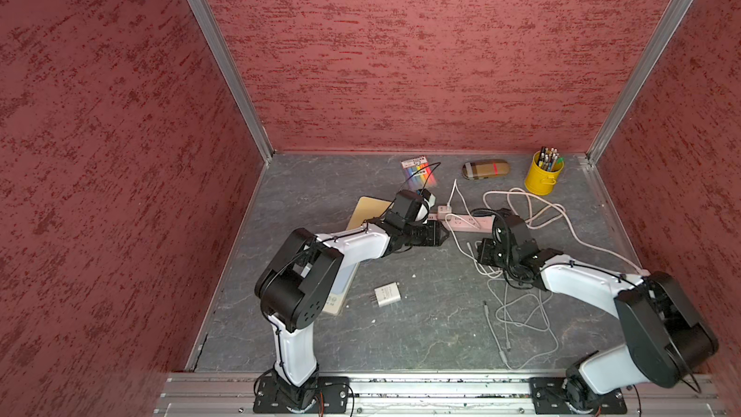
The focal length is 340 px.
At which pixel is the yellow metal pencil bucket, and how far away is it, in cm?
(539, 181), 107.0 cm
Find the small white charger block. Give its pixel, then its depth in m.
(388, 294), 0.882 m
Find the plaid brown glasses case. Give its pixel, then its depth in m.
(471, 170), 1.144 m
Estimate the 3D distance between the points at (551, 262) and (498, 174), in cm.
53.9
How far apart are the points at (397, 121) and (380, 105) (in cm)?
8.4
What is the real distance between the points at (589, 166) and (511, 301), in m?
0.647
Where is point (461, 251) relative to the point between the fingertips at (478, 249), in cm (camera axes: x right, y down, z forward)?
-4.1, 1.6, 5.0
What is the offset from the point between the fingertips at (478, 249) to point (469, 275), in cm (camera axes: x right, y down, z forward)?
-2.3, 7.4, 1.1
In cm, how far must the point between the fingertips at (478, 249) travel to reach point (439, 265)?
12.0
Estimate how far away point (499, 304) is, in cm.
89.1
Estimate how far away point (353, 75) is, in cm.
101.7
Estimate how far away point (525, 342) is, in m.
0.833
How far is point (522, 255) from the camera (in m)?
0.718
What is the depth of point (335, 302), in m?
0.872
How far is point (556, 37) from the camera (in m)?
0.931
